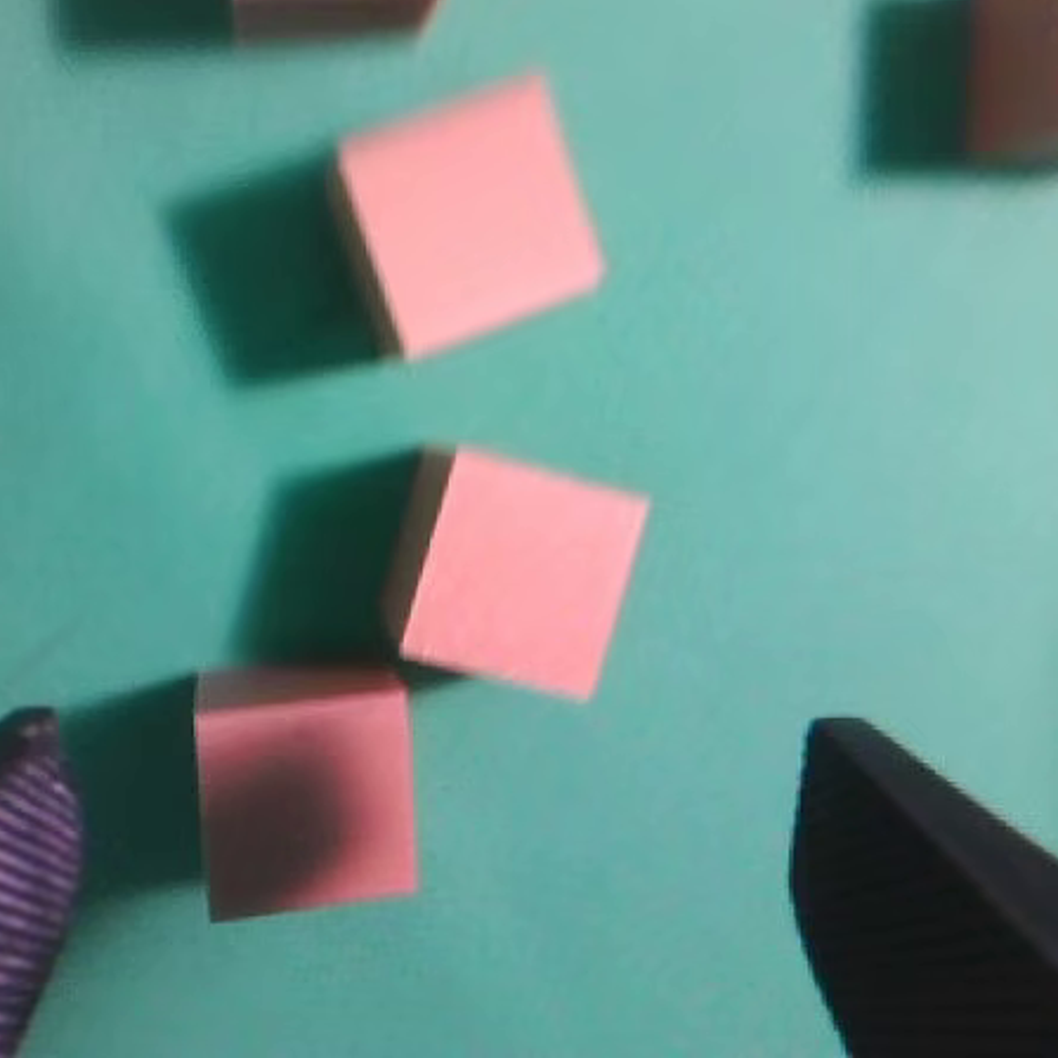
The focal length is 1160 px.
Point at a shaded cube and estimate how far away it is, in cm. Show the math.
Position in the image: (308, 792)
Opposite edges: (298, 672), (314, 908)
Span in pixels = √((314 − 298)² + (908 − 672)²) = 237 px
Physical span ≈ 3.5 cm
Depth = focal length × physical span / span in pixels = 1160 × 3.5 / 237 = 17.1 cm
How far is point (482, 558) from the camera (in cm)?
17.5
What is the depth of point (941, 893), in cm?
9.0
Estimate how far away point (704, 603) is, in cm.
21.3
